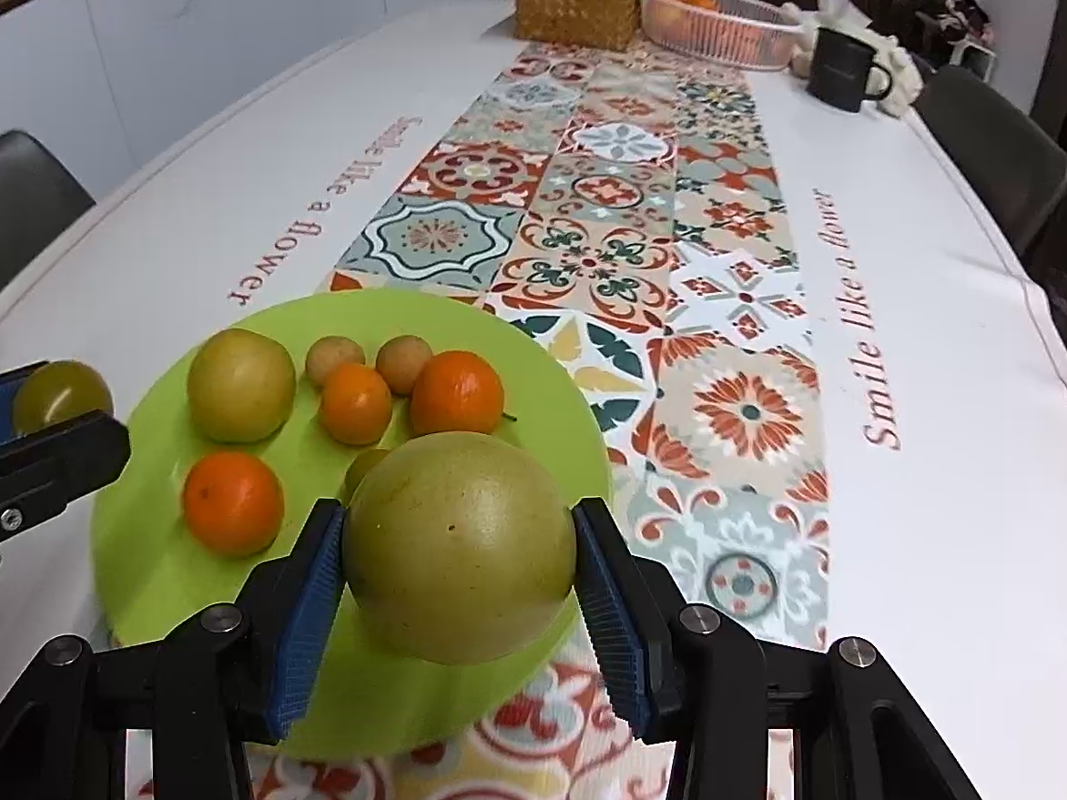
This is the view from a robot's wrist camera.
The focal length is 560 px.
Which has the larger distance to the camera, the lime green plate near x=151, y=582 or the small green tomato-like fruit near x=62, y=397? Looks like the lime green plate.
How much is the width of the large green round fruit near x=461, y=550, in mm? About 44 millimeters across.
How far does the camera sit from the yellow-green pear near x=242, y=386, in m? 0.216 meters, roughly.
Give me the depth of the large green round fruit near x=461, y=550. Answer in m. Looks like 0.093 meters.
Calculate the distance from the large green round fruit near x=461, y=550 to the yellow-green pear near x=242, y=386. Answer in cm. About 15.3 centimeters.
